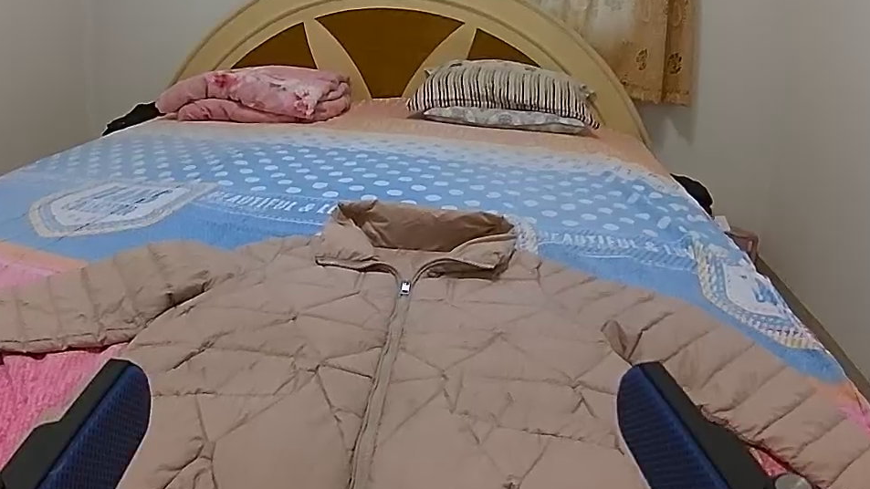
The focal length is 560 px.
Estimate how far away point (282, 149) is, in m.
1.418
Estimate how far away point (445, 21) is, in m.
2.045
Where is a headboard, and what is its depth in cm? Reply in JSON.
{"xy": [378, 25], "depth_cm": 210.0}
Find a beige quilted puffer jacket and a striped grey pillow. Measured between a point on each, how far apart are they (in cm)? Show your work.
Beige quilted puffer jacket: at (383, 461), depth ≈ 37.2 cm
Striped grey pillow: at (469, 82), depth ≈ 186.4 cm
Offset across the image ≈ 65.8 cm
Depth offset = 186.4 - 37.2 = 149.2 cm
Total distance = √(offset across the image² + depth offset²) = √(65.8² + 149.2²) = 163.1 cm
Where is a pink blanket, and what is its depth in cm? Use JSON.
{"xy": [241, 95], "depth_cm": 171.2}
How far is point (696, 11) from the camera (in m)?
1.867
